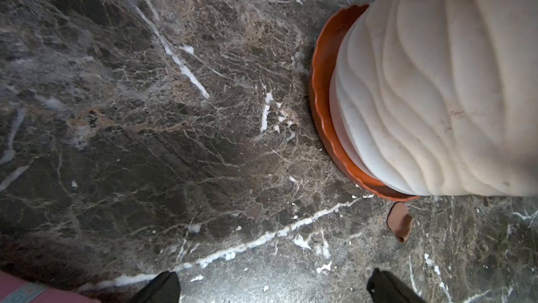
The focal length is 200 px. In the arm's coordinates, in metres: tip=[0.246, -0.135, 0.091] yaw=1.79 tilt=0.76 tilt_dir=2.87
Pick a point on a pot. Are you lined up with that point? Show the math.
Pot: at (444, 100)
Going straight down, the gripper lands at: (235, 248)
Offset right in the image ≈ 0.089 m
Offset up in the image ≈ 0.087 m
Image right, in the arm's axes = (cos(yaw), sin(yaw)) = (cos(1.79), sin(1.79)) = (-0.217, 0.976)
Image up, in the arm's axes = (-sin(yaw), cos(yaw)) = (-0.976, -0.217)
Move = offset right * image right + offset up * image up = 0.089 * (-0.217, 0.976) + 0.087 * (-0.976, -0.217) = (-0.104, 0.068) m
Target = tip + move = (0.246, -0.135) + (-0.104, 0.068) = (0.142, -0.067) m
Distance to move = sqrt((-0.104)^2 + 0.068^2) = 0.124 m
Lined up (within 0.02 m)? 0.124 >= 0.02, so no
